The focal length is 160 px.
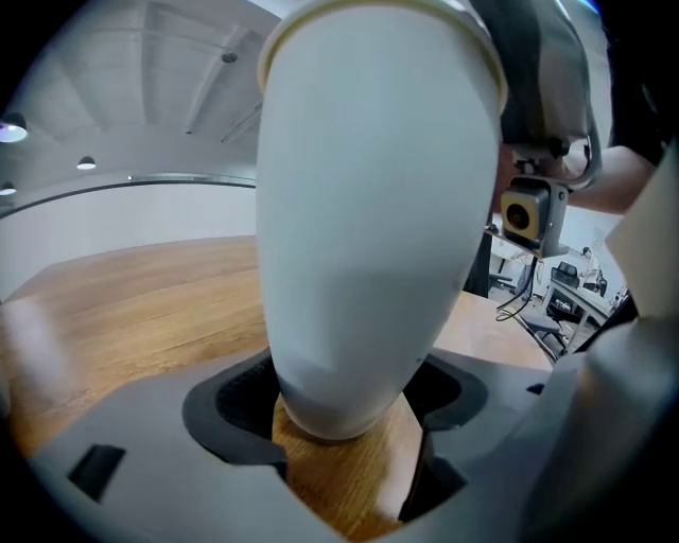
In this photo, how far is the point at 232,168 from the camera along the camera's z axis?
13.591 ft

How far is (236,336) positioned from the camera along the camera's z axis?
143 mm

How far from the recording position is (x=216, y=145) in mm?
3444

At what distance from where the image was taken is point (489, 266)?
515mm

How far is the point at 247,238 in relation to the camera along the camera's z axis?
2.146ft

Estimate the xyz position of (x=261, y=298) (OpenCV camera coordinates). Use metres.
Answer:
(-0.115, 0.042, 0.222)

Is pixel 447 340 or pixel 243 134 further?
pixel 243 134

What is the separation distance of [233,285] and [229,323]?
0.342 ft

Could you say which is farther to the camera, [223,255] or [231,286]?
[223,255]

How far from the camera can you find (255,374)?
3.76 inches

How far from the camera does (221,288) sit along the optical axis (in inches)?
8.79

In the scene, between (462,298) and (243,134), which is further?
(243,134)

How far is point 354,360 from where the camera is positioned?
2.97 inches

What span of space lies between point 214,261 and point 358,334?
40.9 centimetres

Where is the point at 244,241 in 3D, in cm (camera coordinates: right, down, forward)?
(-38.0, -11.6, 58.2)

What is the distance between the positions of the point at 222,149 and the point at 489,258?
254.79 inches

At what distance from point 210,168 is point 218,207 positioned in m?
5.408
